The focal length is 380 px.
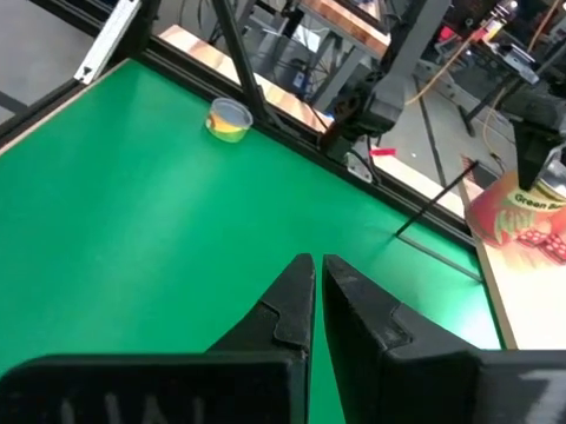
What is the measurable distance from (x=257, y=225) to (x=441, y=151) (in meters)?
3.070

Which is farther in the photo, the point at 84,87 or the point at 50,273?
the point at 84,87

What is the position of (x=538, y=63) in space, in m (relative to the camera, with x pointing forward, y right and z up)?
(3.623, 2.430, 1.420)

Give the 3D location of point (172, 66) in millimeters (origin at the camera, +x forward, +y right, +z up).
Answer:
(613, -172, 228)

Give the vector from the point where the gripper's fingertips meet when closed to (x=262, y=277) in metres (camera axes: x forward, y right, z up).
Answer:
(0.338, -0.036, -0.056)

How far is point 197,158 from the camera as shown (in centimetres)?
52.6

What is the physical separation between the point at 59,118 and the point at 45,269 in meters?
0.204

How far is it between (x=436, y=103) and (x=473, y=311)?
3925mm

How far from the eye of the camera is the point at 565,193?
389 mm

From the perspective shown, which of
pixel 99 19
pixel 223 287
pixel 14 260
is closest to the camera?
pixel 14 260

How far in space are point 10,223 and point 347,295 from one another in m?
0.367

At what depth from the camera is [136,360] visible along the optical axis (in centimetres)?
3.7

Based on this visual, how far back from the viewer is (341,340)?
3.28 inches

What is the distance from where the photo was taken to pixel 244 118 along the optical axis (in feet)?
1.924

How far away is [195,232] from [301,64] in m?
2.384

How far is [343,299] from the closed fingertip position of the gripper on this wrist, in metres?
0.028

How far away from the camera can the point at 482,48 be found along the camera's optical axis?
3.510 meters

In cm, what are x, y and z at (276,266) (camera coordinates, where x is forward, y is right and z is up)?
(46.9, -0.7, -6.5)

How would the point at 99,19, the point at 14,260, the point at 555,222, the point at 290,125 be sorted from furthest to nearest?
the point at 290,125, the point at 99,19, the point at 555,222, the point at 14,260

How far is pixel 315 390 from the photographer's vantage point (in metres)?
0.388

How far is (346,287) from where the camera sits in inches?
3.31

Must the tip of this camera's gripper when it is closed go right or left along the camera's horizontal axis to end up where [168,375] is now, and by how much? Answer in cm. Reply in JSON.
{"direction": "left", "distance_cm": 2.4}

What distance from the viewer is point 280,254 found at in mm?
483

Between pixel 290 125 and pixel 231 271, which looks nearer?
pixel 231 271

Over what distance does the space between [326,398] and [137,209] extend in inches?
10.93

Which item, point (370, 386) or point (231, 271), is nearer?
point (370, 386)

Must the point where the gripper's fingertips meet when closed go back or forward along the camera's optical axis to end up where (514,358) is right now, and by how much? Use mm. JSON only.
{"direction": "back", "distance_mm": 72}
